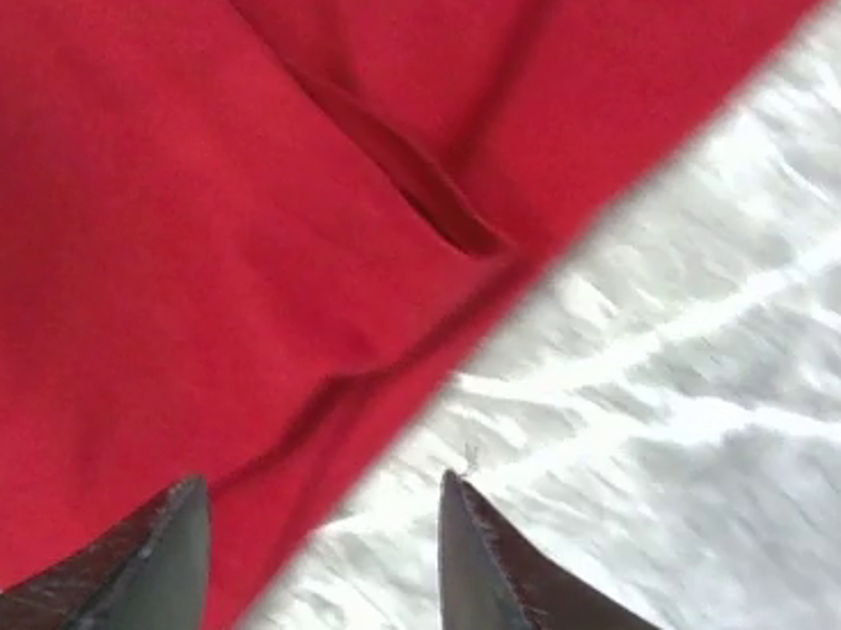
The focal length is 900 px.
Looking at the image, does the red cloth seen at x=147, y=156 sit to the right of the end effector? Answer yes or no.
no
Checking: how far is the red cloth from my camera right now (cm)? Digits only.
27.0
